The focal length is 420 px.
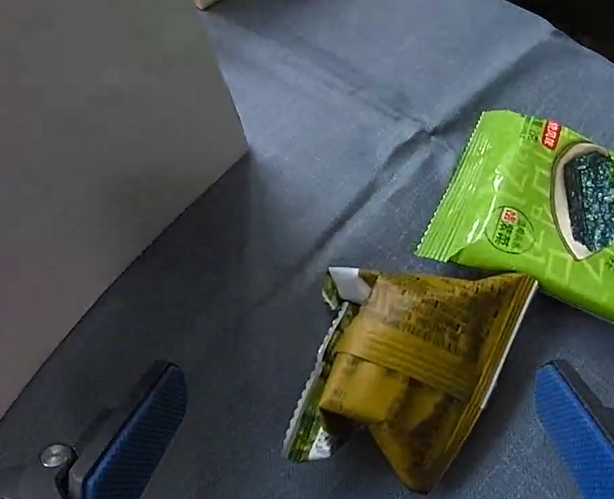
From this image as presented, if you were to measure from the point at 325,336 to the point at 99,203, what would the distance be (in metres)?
0.086

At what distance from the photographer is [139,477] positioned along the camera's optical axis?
81mm

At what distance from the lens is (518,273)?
0.113m

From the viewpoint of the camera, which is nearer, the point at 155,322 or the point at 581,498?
the point at 581,498

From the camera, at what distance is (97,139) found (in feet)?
0.370

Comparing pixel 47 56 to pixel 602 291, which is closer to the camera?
pixel 47 56

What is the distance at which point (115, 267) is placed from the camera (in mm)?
153

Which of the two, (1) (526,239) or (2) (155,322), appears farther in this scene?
(2) (155,322)

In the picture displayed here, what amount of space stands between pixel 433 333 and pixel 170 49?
0.110 metres

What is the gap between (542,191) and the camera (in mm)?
128

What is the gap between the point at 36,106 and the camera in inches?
3.53

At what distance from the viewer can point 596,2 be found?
77.2 centimetres

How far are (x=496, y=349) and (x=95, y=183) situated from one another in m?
0.131

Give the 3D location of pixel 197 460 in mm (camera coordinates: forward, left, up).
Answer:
(127, 39, -71)

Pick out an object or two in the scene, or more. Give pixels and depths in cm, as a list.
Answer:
- green seaweed packet (597,247): 11.6 cm
- olive-brown folded packet (412,370): 10.0 cm

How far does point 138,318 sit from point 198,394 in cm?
3.8

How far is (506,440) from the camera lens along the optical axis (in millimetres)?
115

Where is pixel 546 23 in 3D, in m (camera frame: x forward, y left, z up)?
(0.188, -0.133, 0.132)
